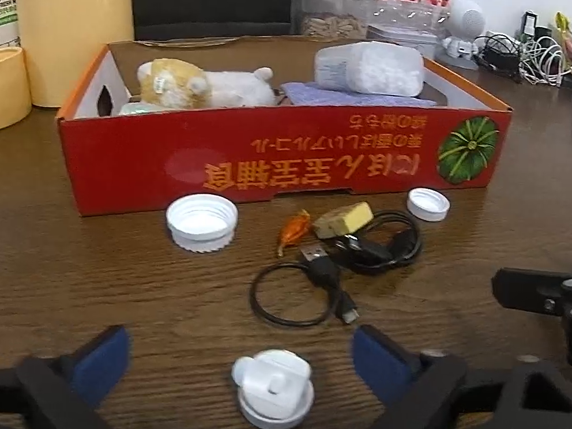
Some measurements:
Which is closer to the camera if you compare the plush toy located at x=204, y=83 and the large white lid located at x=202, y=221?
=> It's the large white lid.
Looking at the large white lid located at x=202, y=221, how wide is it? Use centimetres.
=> Around 4.2 cm across.
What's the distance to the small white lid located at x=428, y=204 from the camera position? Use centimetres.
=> Roughly 29.0 cm from the viewpoint.
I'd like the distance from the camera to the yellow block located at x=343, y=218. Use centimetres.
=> The yellow block located at x=343, y=218 sits about 23.4 cm away.
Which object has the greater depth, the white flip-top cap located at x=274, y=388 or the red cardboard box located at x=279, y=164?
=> The red cardboard box is further.
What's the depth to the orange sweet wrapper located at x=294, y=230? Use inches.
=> 9.9 in, roughly.
